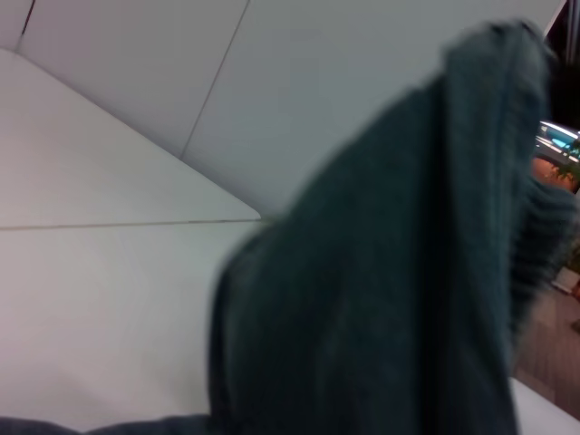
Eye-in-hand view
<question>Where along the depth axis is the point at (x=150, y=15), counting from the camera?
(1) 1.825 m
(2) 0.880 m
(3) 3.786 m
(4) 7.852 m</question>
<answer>2</answer>
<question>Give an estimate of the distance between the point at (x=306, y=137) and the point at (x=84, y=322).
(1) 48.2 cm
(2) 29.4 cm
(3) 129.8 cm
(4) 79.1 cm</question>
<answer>1</answer>
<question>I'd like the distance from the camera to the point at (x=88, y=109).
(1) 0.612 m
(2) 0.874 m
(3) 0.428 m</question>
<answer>2</answer>
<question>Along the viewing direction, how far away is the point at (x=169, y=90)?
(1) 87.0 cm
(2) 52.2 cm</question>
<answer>1</answer>
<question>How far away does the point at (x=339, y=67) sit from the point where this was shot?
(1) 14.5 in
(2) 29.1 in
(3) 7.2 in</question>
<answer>2</answer>
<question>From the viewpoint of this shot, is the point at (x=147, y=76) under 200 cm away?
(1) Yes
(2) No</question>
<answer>1</answer>
